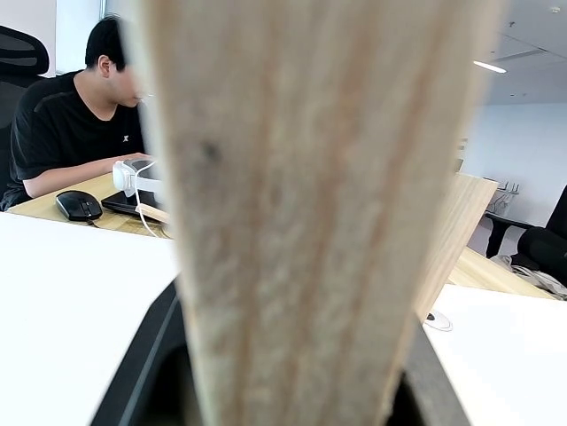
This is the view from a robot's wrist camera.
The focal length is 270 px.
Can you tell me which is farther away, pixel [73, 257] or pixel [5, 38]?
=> pixel [5, 38]
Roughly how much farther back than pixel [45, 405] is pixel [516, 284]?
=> 497 mm
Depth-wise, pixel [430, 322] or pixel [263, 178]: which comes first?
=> pixel [263, 178]
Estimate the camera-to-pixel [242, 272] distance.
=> 46 mm
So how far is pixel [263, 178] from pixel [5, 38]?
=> 1583 mm
